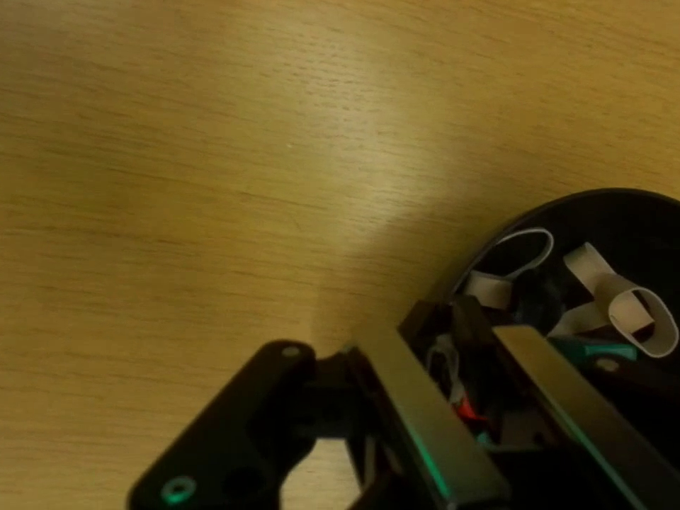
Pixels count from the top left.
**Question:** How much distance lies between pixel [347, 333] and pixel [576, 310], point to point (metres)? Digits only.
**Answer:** 0.110

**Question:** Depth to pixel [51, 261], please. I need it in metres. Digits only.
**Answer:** 0.217

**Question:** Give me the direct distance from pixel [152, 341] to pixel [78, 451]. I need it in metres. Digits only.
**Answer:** 0.057

